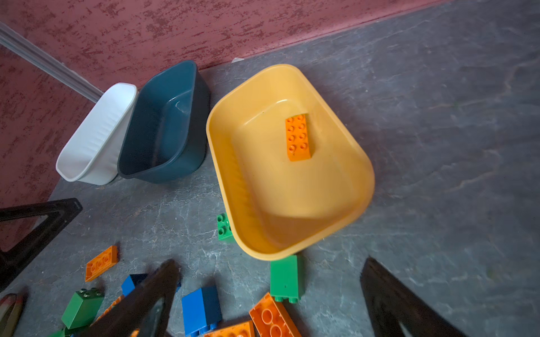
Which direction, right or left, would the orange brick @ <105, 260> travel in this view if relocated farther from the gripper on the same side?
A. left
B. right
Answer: A
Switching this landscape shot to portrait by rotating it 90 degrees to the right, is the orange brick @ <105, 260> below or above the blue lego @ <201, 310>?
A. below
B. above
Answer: B
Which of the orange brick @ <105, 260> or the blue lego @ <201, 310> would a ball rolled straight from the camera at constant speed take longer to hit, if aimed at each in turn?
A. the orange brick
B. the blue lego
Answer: A
